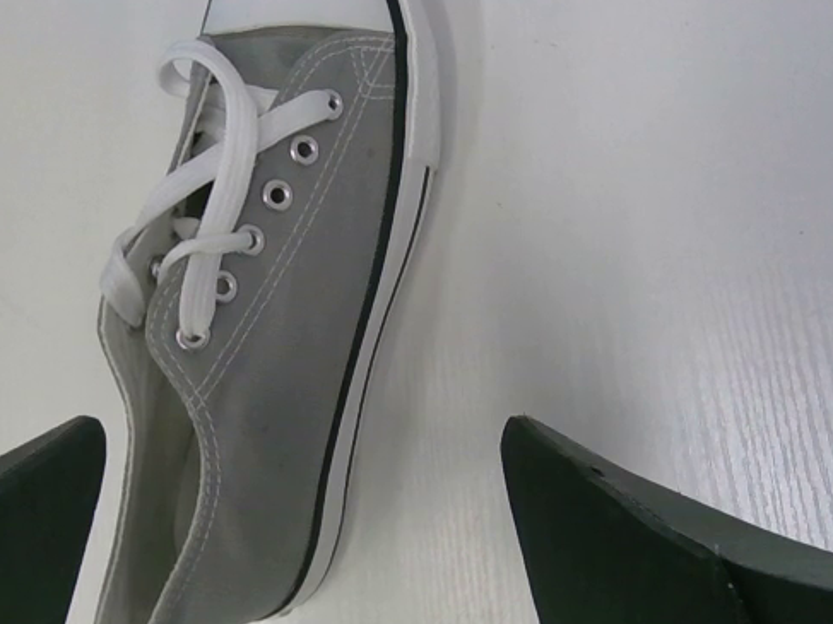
TCP to the shoe along tool axis (centimeters): 5.9
the shoe offset left or right (centimeters): 1.4 to the left
